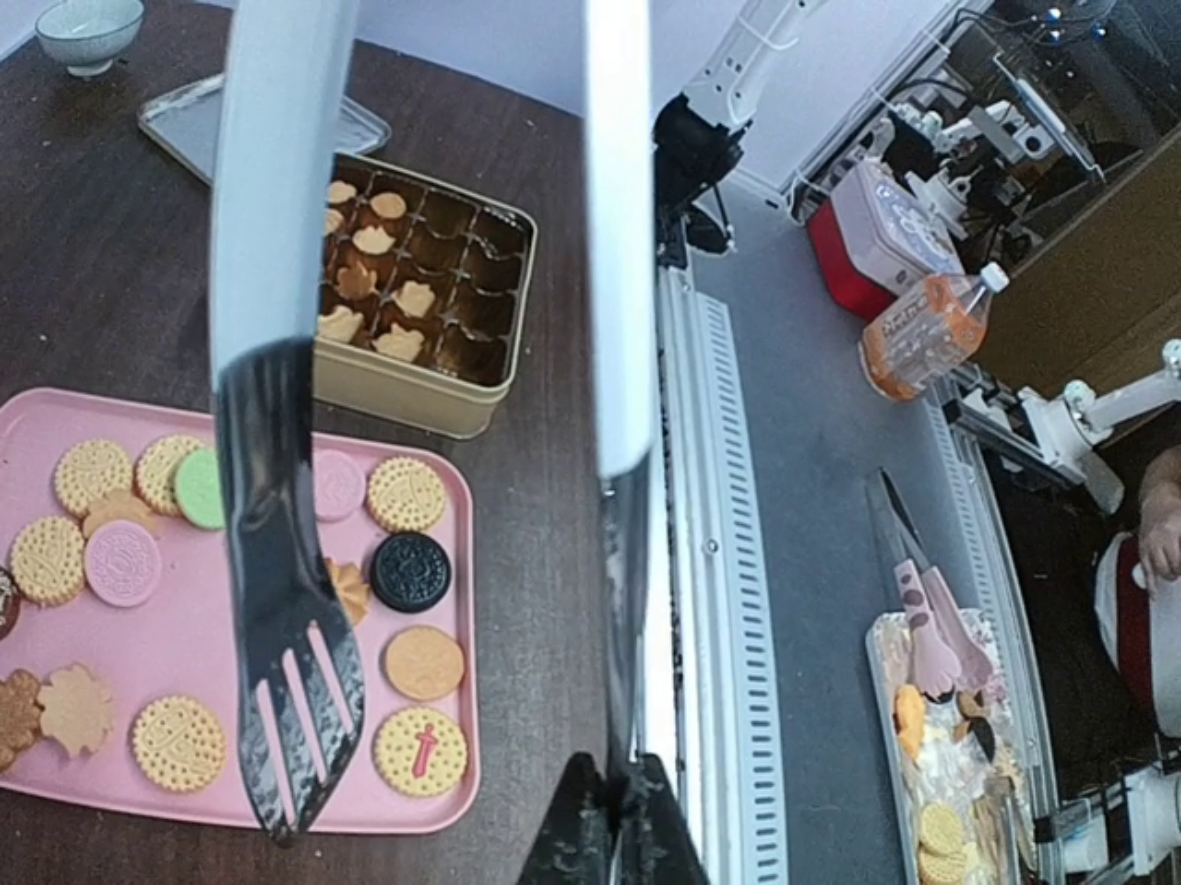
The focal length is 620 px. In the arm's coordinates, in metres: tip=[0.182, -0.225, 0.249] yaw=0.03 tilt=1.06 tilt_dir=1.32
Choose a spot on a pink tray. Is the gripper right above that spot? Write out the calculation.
Pink tray: pixel (167, 646)
Where the gripper would land: (406, 791)
Offset right in the image ≈ -0.135 m
Offset up in the image ≈ 0.050 m
Image right, in the arm's axes = (cos(yaw), sin(yaw)) = (cos(0.03), sin(0.03)) = (1.000, 0.030)
Image up, in the arm's axes = (-sin(yaw), cos(yaw)) = (-0.030, 1.000)
Move = offset right * image right + offset up * image up = -0.135 * (1.000, 0.030) + 0.050 * (-0.030, 1.000) = (-0.137, 0.046) m
Goal = tip + move = (0.182, -0.225) + (-0.137, 0.046) = (0.045, -0.179) m
Distance to move = sqrt((-0.137)^2 + 0.046^2) = 0.145 m
Lined up (within 0.02 m)? 0.145 >= 0.02, so no
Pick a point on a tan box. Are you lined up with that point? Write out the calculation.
Tan box: pixel (465, 244)
Where the gripper would land: (406, 791)
Offset right in the image ≈ -0.022 m, after correcting for the viewing angle (in raw pixels, the point is right of the landing spot)
Offset up in the image ≈ 0.361 m
Image right, in the arm's axes = (cos(yaw), sin(yaw)) = (cos(0.03), sin(0.03)) = (1.000, 0.030)
Image up, in the arm's axes = (-sin(yaw), cos(yaw)) = (-0.030, 1.000)
Move = offset right * image right + offset up * image up = -0.022 * (1.000, 0.030) + 0.361 * (-0.030, 1.000) = (-0.033, 0.360) m
Goal = tip + move = (0.182, -0.225) + (-0.033, 0.360) = (0.149, 0.135) m
Distance to move = sqrt((-0.033)^2 + 0.360^2) = 0.362 m
Lined up (within 0.02 m)? 0.362 >= 0.02, so no
